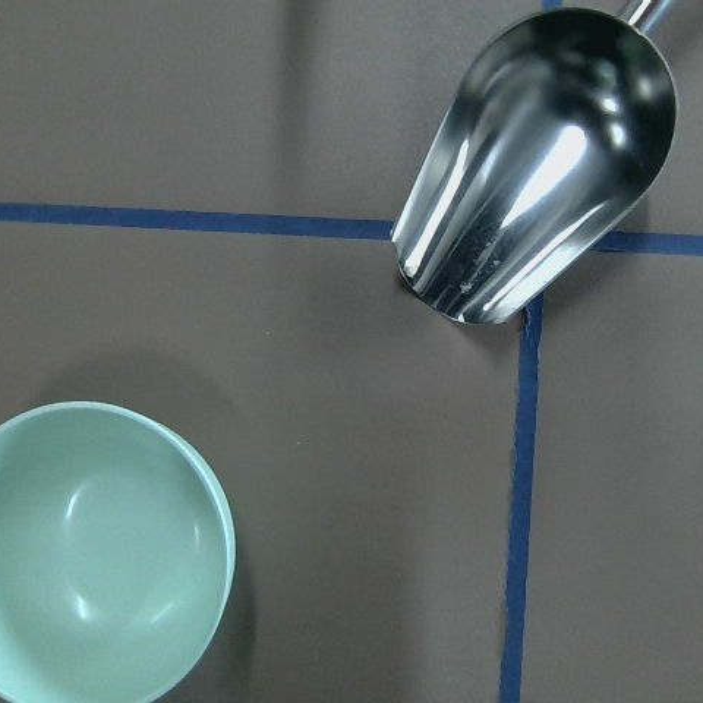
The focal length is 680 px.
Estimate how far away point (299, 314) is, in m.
0.35
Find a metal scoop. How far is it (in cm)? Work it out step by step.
Location: (552, 142)
Edge pixels: (451, 107), (639, 199)
Size in the image = sqrt((639 - 451)^2 + (199 - 107)^2) = 209 px
Actual size: about 9.4 cm
Depth = focal length * actual size / size in the image = 680 * 9.4 / 209 = 30.6 cm
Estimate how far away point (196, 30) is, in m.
0.36
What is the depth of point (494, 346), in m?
0.34
